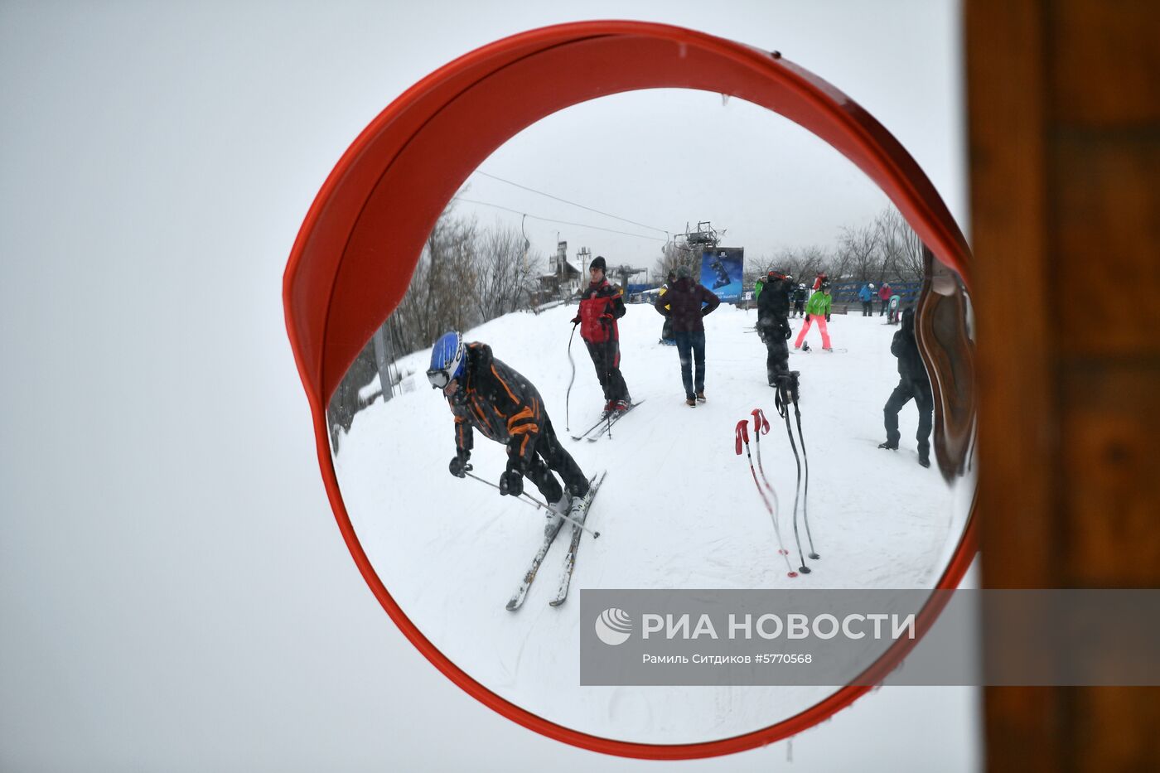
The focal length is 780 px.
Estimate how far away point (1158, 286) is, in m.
0.378
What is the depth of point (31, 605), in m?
0.940
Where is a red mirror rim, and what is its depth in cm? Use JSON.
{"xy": [457, 143], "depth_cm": 70.9}
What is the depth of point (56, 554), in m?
0.928
